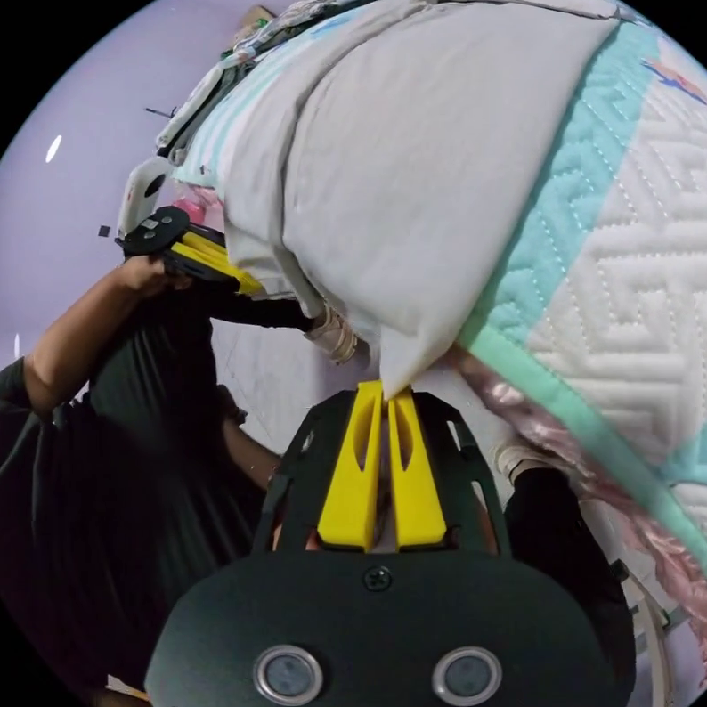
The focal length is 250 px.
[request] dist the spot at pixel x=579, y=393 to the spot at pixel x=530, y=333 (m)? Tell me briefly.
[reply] 0.031 m
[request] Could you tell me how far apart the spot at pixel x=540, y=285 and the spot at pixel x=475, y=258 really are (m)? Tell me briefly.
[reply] Roughly 0.025 m.
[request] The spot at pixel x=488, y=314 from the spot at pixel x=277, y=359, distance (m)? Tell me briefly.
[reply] Straight line: 0.990 m.
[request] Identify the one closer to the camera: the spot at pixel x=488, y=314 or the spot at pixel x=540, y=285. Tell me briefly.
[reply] The spot at pixel x=540, y=285.
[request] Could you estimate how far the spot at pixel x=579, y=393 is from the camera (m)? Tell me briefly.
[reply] The camera is 0.070 m from the spot at pixel x=579, y=393.
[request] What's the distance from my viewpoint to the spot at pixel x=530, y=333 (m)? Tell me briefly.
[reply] About 0.081 m from the camera.
